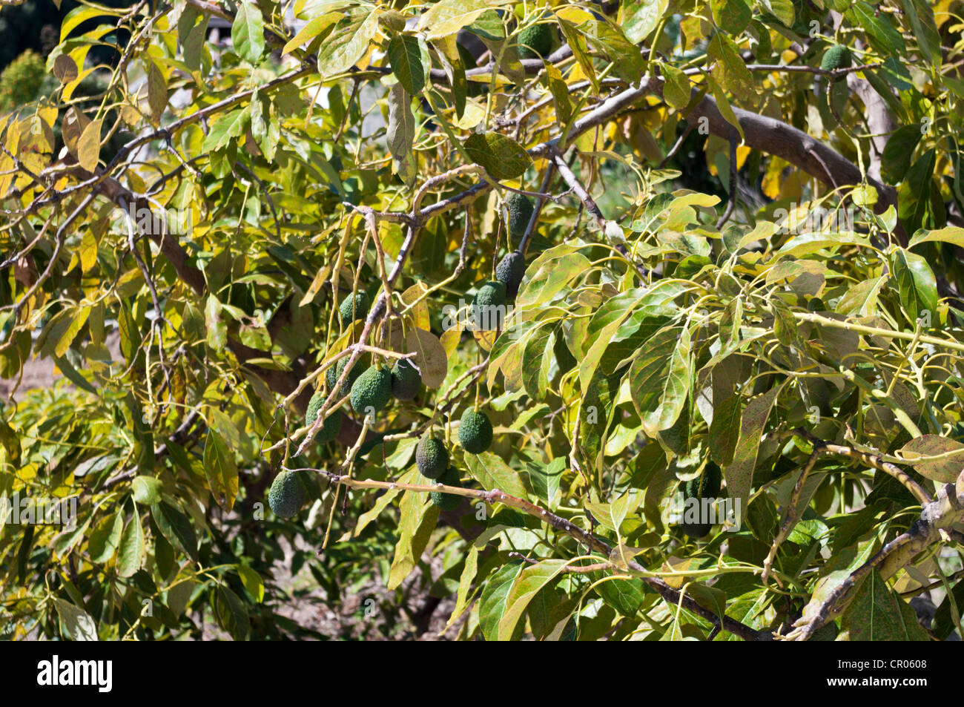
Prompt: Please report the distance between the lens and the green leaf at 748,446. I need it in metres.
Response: 1.50

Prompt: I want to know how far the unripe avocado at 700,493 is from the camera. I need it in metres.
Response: 1.68

